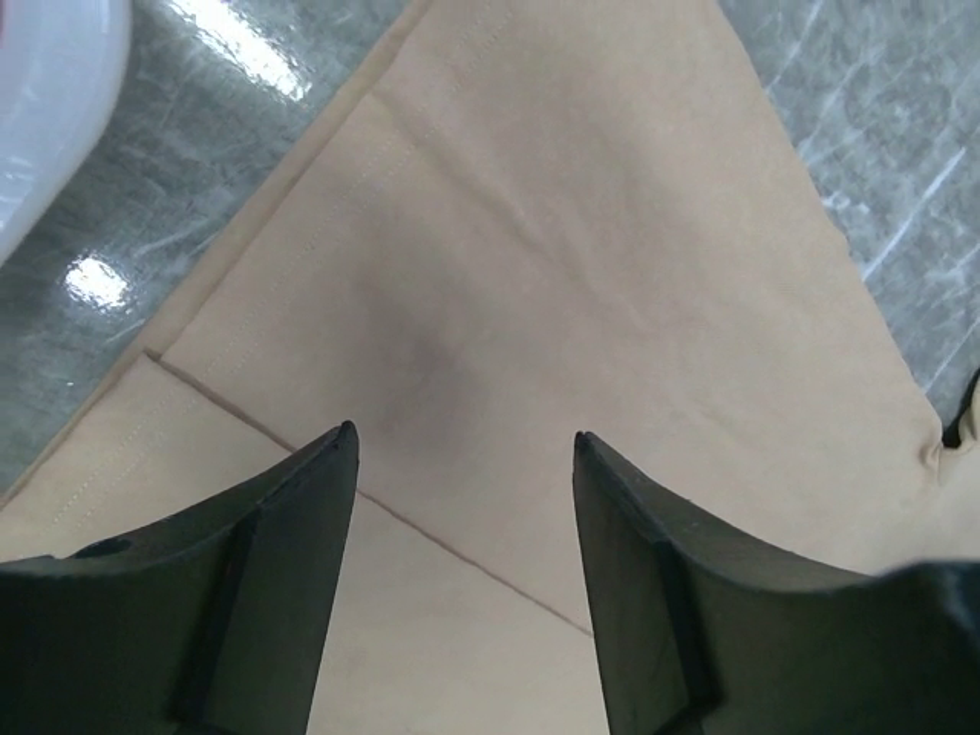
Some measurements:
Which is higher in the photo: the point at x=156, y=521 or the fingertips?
the fingertips

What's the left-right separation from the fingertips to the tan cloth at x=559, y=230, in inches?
right 1.3 inches

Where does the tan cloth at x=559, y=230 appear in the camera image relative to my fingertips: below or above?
above

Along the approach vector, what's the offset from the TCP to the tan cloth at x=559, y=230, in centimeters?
11.0 centimeters

